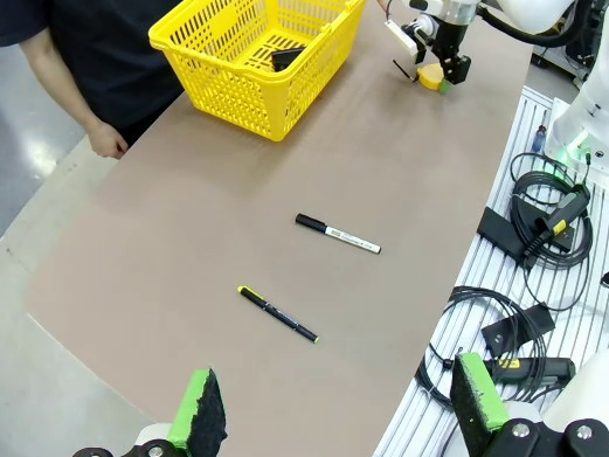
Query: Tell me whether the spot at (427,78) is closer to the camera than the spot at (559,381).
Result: Nope.
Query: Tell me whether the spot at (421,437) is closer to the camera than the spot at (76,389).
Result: Yep.
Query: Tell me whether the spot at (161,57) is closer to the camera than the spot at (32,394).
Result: Yep.
